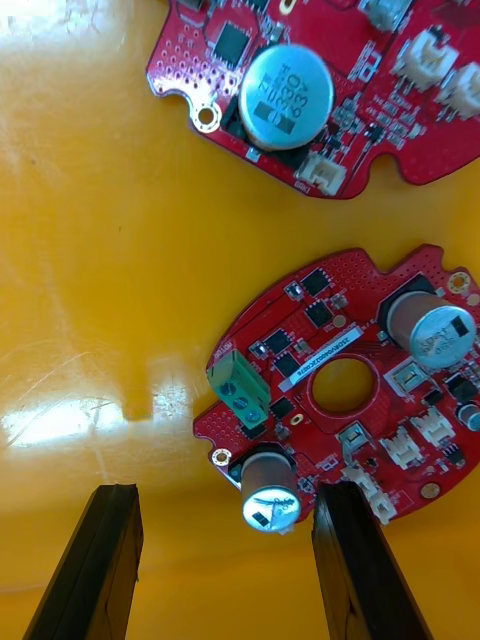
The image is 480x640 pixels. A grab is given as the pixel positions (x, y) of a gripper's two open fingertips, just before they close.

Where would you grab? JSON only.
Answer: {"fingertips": [[247, 408], [296, 523]]}

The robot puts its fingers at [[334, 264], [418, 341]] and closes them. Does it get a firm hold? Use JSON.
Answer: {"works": false, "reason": "misses"}

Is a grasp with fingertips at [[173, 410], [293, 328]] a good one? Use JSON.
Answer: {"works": true}

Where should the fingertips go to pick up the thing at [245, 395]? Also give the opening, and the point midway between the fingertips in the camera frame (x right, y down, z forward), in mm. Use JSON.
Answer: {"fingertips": [[204, 412], [286, 352]], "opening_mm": 30, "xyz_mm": [4, 20, 107]}

